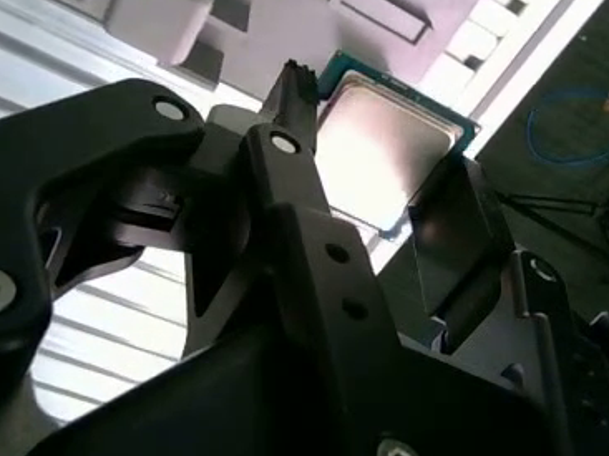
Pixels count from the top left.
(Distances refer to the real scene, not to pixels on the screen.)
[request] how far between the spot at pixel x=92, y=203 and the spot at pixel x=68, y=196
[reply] 0.9 cm
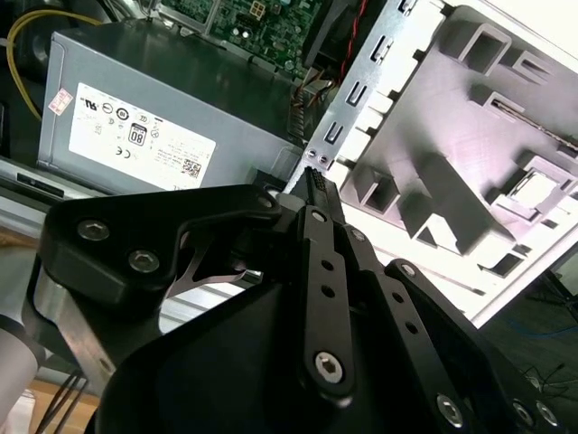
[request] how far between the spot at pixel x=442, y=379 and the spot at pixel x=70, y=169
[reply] 22.3 cm
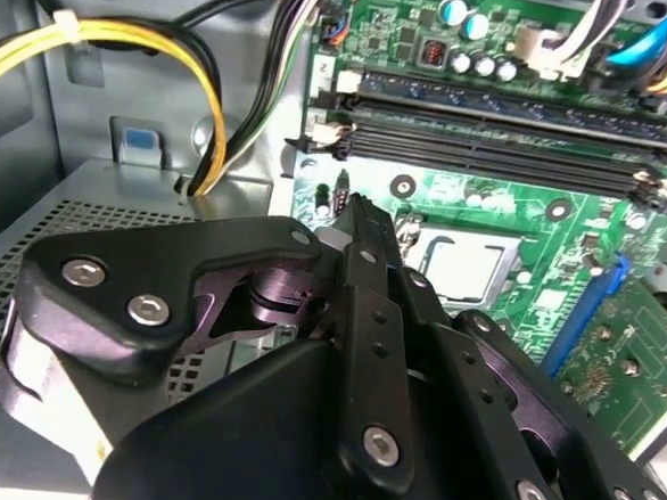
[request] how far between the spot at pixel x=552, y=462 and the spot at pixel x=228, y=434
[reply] 7.5 cm
